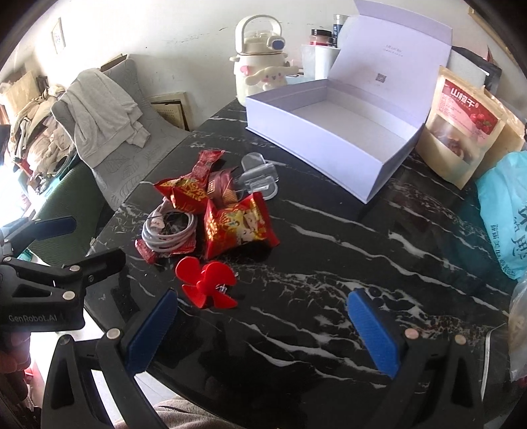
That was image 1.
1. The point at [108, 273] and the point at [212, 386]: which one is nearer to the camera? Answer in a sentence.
When the point at [108, 273] and the point at [212, 386] are compared by distance to the camera, the closer is the point at [212, 386].
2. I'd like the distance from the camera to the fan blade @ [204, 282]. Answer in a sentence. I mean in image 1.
The fan blade @ [204, 282] has a depth from the camera of 134 mm.
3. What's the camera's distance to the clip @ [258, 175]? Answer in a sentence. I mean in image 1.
The distance between the camera and the clip @ [258, 175] comes out to 212 mm.
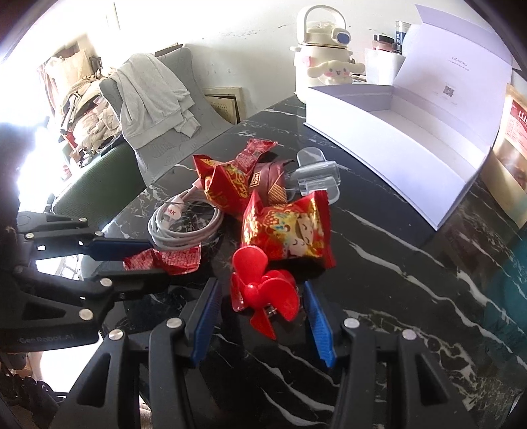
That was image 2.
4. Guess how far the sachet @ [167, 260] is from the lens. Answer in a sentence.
From the lens, the sachet @ [167, 260] is about 123 mm away.
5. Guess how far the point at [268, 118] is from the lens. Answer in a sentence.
Along the camera's viewing axis, the point at [268, 118] is 292 mm out.
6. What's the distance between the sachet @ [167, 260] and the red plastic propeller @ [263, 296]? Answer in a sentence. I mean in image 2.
The distance of the sachet @ [167, 260] from the red plastic propeller @ [263, 296] is about 71 mm.
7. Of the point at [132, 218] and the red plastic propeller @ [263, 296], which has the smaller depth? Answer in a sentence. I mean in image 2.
Out of the point at [132, 218] and the red plastic propeller @ [263, 296], closest to the camera is the red plastic propeller @ [263, 296].
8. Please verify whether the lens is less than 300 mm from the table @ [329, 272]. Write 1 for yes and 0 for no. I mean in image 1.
1
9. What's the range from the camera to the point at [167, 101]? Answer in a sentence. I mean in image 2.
Looking through the camera, the point at [167, 101] is about 645 mm away.
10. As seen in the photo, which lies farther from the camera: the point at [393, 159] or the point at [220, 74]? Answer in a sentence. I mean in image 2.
Out of the point at [393, 159] and the point at [220, 74], the one further from the camera is the point at [220, 74].
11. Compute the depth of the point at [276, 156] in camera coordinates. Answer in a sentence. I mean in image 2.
The distance from the camera to the point at [276, 156] is 217 mm.
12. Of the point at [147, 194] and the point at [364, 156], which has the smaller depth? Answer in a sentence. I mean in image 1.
Looking at the point at [147, 194] and the point at [364, 156], the camera sits closer to the point at [364, 156].
